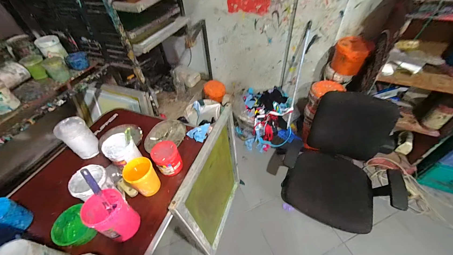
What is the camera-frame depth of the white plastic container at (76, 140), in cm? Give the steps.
Opposite edges: (61, 120), (96, 155)
Physical size parallel to the image plane ≈ 19.5 cm
Size in pixels = sqrt((96 - 61)^2 + (155 - 120)^2) = 49 px
Focal length ≈ 190 px
Distance from the camera = focal length * physical size / size in pixels = 190 * 19.5 / 49 = 75.6 cm
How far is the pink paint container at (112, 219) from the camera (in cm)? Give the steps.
Opposite edges: (90, 196), (130, 238)
Physical size parallel to the image plane ≈ 16.5 cm
Size in pixels = sqrt((130 - 90)^2 + (238 - 196)^2) = 58 px
Distance from the camera = focal length * physical size / size in pixels = 190 * 16.5 / 58 = 54.1 cm
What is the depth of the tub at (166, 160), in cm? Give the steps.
Opposite edges: (159, 142), (175, 175)
Physical size parallel to the image plane ≈ 13.5 cm
Size in pixels = sqrt((175 - 159)^2 + (175 - 142)^2) = 37 px
Distance from the camera = focal length * physical size / size in pixels = 190 * 13.5 / 37 = 69.3 cm
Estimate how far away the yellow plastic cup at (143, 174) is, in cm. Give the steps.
Opposite edges: (132, 159), (150, 196)
Physical size parallel to the image plane ≈ 13.9 cm
Size in pixels = sqrt((150 - 132)^2 + (196 - 159)^2) = 41 px
Distance from the camera = focal length * physical size / size in pixels = 190 * 13.9 / 41 = 64.4 cm
